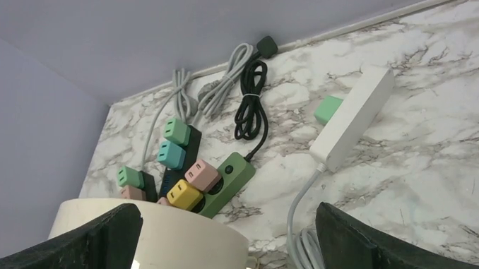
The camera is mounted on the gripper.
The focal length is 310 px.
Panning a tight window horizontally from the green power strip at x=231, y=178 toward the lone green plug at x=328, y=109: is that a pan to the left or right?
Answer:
right
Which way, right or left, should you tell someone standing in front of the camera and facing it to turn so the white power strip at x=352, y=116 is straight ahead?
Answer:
left
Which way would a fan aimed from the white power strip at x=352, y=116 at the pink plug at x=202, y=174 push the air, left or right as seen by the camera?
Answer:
left
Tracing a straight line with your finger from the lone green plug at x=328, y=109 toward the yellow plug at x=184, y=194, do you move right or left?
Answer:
left
